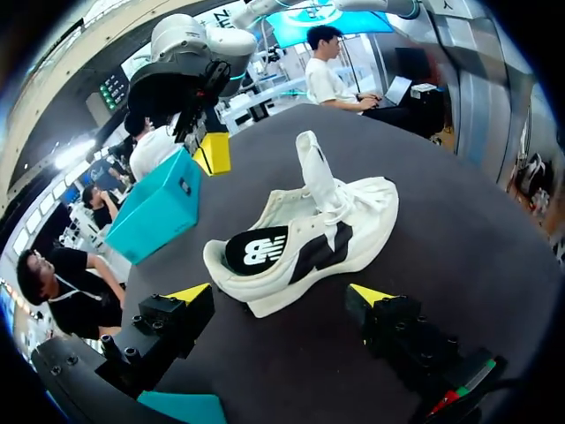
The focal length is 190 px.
Query: What is the distance between the camera and the shoe located at column 300, row 247 in centimetres?
Result: Roughly 18.7 cm.
Query: I'd like to know which is nearer the camera: pixel column 232, row 214 or pixel column 339, row 103.
Result: That's pixel column 232, row 214.
Query: Tell me how far it is between the shoe located at column 300, row 247 and pixel column 339, row 103. (Unit: centimetres)
Result: Close to 116.3 cm.
Query: Tell me how far into the scene pixel column 308, row 329 sits, measured from the camera. (Unit: centimetres)
Result: That's 20.6 cm.
Query: I'd like the distance from the camera to pixel column 242, row 294. (Unit: centimetres)
Result: I'd say 19.9 cm.
